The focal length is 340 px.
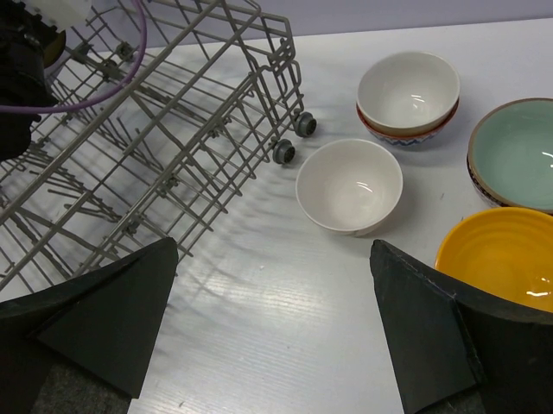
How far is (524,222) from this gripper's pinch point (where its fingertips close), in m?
0.26

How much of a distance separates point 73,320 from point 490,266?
0.34 m

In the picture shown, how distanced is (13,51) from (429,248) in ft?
1.70

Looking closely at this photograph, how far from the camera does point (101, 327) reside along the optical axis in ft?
0.29

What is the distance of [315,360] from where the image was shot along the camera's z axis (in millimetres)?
360

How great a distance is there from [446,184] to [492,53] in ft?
0.72

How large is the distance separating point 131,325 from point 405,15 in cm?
58.0

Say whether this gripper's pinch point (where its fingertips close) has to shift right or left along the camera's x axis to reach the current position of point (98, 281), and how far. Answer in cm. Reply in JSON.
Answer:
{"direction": "left", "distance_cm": 4.5}

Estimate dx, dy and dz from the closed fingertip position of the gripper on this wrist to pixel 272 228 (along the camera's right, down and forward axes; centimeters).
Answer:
(-0.9, 1.4, 29.3)

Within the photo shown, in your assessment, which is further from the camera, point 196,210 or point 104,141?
point 104,141

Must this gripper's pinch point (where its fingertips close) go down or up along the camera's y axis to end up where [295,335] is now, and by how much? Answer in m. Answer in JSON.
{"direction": "down", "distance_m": 0.128}

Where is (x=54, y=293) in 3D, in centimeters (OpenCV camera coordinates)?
(-5.8, 2.3, 8.5)

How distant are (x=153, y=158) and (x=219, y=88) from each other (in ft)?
0.54

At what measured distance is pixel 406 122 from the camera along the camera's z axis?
1.441 ft

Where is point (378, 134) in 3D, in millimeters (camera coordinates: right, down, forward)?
(112, -83, 401)

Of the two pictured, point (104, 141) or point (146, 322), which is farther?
point (104, 141)

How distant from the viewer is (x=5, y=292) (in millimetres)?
514

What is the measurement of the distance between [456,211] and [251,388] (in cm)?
30.4

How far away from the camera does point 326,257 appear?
1.334ft

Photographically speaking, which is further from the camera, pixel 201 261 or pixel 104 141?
pixel 104 141

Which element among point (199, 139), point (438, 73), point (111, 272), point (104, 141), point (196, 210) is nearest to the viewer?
point (111, 272)

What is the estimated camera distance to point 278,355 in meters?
0.37

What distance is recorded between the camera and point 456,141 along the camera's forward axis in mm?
426

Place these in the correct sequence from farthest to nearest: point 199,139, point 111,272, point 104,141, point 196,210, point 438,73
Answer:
point 104,141, point 196,210, point 438,73, point 199,139, point 111,272

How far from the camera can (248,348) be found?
384 mm

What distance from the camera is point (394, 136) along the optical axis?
0.39 meters

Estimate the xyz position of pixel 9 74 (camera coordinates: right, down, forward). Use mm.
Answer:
(-298, -142, 365)
